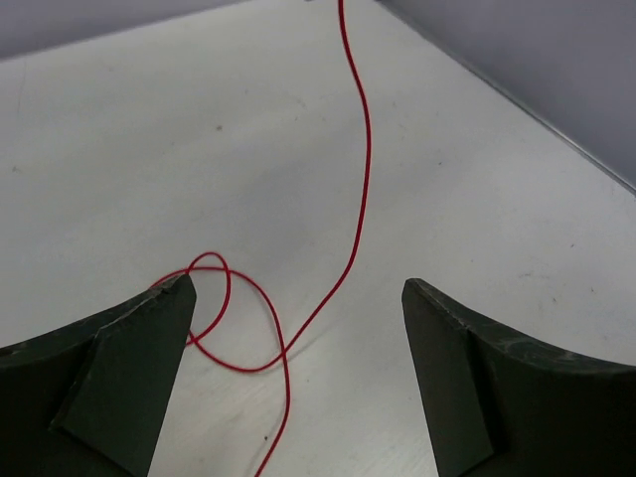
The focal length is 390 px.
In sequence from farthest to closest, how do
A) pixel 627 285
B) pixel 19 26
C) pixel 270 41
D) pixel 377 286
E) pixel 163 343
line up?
pixel 270 41
pixel 19 26
pixel 627 285
pixel 377 286
pixel 163 343

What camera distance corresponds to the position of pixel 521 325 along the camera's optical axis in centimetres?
37.5

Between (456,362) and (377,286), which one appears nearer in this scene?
(456,362)

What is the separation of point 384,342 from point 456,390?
25.7 cm

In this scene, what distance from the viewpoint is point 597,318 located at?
39.2 cm

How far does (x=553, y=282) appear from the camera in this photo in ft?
1.33

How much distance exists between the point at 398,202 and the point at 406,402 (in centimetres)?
21.1

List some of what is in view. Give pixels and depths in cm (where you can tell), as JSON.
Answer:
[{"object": "cord", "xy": [367, 168]}, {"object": "table", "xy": [119, 149], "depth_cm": 41.4}]

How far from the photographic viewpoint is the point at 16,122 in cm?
41.2

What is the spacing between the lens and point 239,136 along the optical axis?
45.0 centimetres

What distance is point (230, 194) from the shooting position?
1.330 feet

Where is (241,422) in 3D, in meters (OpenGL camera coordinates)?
(-0.052, -0.138, -0.296)

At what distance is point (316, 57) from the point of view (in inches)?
21.70

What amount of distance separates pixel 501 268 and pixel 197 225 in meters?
0.32

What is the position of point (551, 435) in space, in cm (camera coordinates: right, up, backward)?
(3.8, -3.0, -6.0)

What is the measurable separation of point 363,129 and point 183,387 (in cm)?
35.4

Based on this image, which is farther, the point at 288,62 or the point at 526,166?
the point at 288,62

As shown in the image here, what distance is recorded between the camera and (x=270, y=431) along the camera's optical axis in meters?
0.29
